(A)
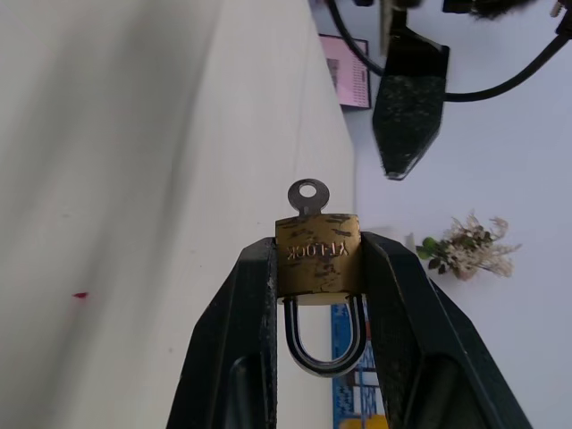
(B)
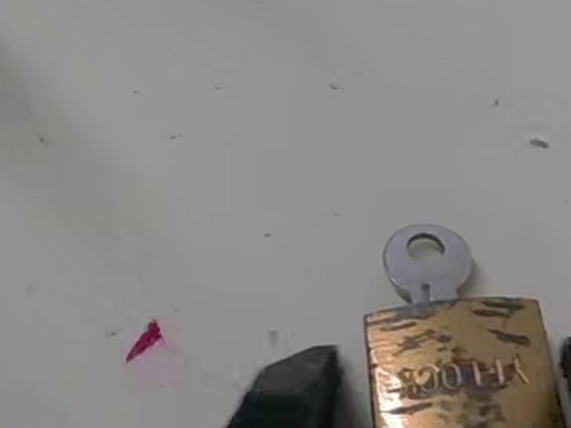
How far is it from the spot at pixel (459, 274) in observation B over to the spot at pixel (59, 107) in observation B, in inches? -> 3.1
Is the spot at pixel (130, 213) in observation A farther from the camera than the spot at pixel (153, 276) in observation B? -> Yes.
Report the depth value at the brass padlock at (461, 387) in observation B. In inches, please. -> 3.7
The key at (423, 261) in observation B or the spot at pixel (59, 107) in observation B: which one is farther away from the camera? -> spot at pixel (59, 107) in observation B
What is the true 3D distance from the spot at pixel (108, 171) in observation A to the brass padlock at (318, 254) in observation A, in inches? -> 5.3
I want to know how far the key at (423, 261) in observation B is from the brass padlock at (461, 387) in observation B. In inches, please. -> 1.0
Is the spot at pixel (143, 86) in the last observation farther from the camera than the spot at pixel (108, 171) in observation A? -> No.
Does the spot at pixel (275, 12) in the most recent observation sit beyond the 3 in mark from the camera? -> Yes.
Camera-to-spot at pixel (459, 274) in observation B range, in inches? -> 4.4
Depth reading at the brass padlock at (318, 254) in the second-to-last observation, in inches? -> 3.6
